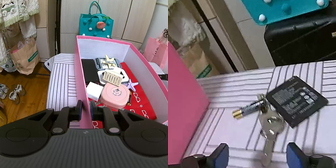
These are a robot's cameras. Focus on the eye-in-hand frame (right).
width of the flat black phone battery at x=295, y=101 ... 0.05 meters.
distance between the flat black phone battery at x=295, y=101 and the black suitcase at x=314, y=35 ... 0.54 meters.
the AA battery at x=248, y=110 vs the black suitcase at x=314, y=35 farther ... The black suitcase.
